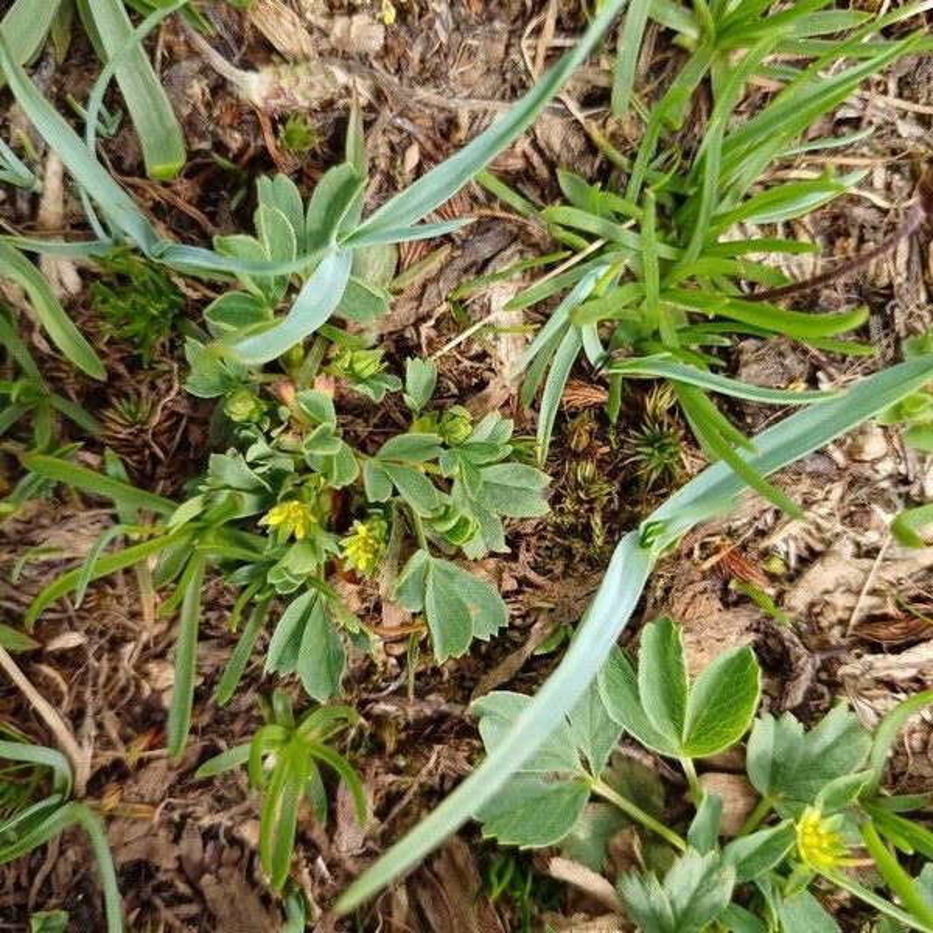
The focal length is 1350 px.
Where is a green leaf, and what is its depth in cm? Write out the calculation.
Location: (185, 658)
Opposite edges: (174, 758), (196, 554)
Size in pixels = √((196 − 174)² + (758 − 554)²) = 205 px
Actual size ≈ 2.3 cm
Depth = focal length × actual size ÷ size in pixels = 1350 × 2.3 ÷ 205 = 15.1 cm
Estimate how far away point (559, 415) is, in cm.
16.0
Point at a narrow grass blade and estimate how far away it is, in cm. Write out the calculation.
Location: (712, 381)
Opposite edges: (610, 366), (837, 397)
Size in pixels = √((837 − 610)² + (397 − 366)²) = 229 px
Actual size ≈ 2.5 cm
Depth = focal length × actual size ÷ size in pixels = 1350 × 2.5 ÷ 229 = 14.7 cm
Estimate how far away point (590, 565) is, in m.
0.161
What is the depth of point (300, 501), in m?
0.151
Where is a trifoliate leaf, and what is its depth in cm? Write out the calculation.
Location: (663, 678)
Opposite edges: (658, 619), (678, 750)
Size in pixels = √((678 − 658)² + (750 − 619)²) = 133 px
Actual size ≈ 1.5 cm
Depth = focal length × actual size ÷ size in pixels = 1350 × 1.5 ÷ 133 = 15.2 cm
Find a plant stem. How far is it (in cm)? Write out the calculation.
Location: (638, 814)
Opposite edges: (591, 781), (686, 848)
Size in pixels = √((686 − 591)² + (848 − 781)²) = 116 px
Actual size ≈ 1.3 cm
Depth = focal length × actual size ÷ size in pixels = 1350 × 1.3 ÷ 116 = 15.1 cm
